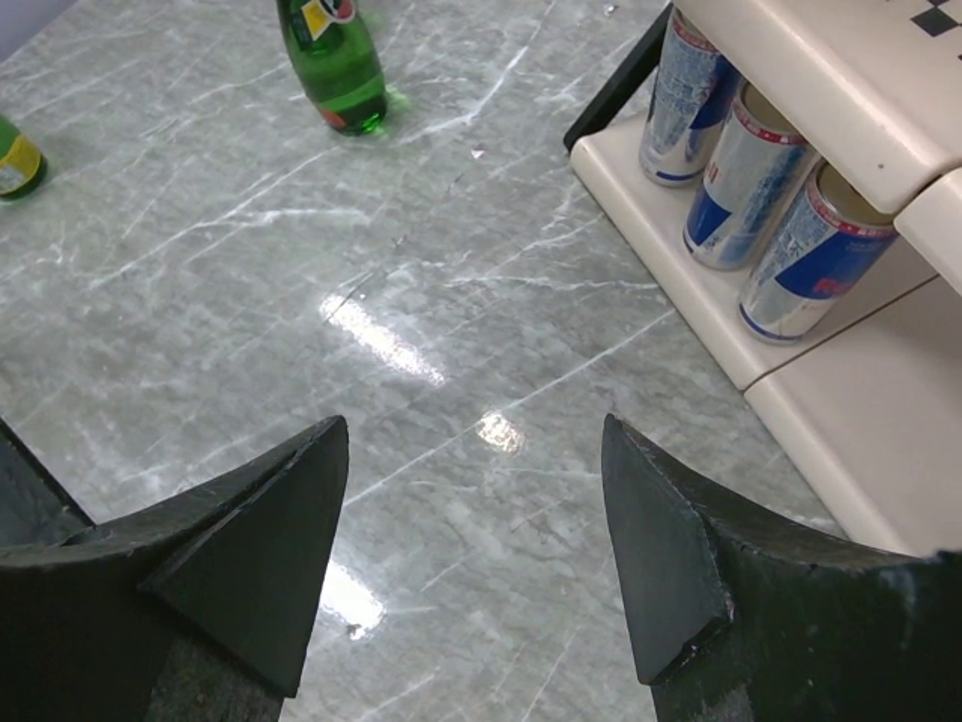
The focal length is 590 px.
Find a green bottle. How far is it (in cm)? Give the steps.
Pixel: (328, 44)
Edges: (298, 75), (373, 48)
Size in pixels = sqrt((373 - 298)^2 + (75 - 48)^2) = 80 px
Real size ≈ 6.4 cm
Distance = focal length * real size / size in pixels = 590 * 6.4 / 80 = 47.2 cm
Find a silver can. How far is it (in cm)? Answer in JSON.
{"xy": [696, 81], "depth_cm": 35.5}
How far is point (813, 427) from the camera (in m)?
0.37
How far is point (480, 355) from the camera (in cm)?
44.2
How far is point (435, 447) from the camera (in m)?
0.42
